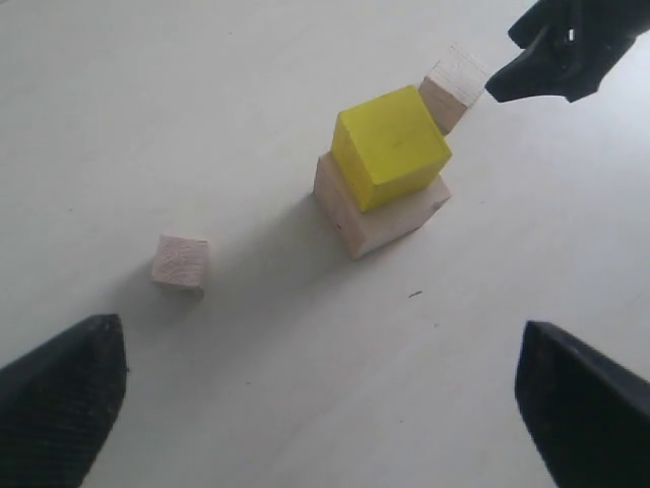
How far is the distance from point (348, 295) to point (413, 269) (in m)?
0.07

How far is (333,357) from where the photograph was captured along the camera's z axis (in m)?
0.43

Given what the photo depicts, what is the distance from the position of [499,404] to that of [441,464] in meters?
0.07

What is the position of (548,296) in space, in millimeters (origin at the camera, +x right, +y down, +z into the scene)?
(208, 69, 463)

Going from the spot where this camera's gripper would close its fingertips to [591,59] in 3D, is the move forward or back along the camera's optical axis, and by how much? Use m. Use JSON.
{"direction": "forward", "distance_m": 0.167}

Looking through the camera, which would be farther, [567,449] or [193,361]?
[193,361]

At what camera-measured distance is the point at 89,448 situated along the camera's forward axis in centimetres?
10.4

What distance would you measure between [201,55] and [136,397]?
1.070ft

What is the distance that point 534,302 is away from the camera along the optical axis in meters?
0.46

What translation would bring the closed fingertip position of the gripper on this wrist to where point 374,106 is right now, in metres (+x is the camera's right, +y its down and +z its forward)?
(0.034, -0.112, 0.228)

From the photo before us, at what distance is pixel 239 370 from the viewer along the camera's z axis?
41.9 centimetres

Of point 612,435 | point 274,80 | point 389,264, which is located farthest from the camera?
point 274,80

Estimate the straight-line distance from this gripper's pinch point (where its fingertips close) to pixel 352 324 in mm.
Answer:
326

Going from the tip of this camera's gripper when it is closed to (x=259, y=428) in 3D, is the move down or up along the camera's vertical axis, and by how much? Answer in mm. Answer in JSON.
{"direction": "down", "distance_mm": 136}

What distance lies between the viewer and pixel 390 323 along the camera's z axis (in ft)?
1.45

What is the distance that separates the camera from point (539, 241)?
0.48 meters

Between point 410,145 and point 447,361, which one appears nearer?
point 410,145

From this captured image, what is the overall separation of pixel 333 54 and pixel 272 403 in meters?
0.34

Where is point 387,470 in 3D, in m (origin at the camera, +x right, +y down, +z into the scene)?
(0.052, 0.201, 0.407)

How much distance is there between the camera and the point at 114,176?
46.1cm

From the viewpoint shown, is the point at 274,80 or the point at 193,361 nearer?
the point at 193,361

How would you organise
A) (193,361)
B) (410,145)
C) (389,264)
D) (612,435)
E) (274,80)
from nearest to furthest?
(612,435) → (410,145) → (193,361) → (389,264) → (274,80)

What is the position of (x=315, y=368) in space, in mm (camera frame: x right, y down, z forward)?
(-7, 125, 425)

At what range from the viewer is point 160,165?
0.47 metres

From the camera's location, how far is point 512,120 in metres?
0.52

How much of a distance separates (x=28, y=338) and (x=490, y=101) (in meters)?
0.48

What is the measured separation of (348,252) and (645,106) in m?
0.36
